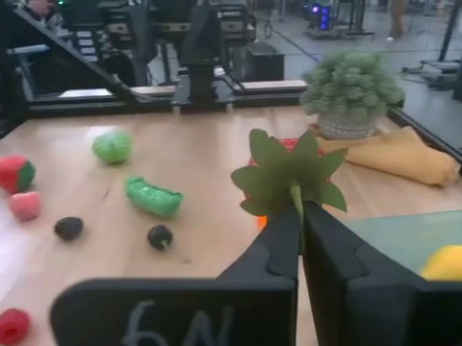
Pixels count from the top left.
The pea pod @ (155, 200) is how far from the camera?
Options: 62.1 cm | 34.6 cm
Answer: 34.6 cm
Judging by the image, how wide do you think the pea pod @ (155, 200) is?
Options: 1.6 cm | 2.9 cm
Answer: 2.9 cm
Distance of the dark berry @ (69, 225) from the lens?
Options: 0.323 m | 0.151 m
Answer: 0.323 m
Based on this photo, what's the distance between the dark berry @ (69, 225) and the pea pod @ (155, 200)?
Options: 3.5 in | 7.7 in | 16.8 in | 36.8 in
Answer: 3.5 in
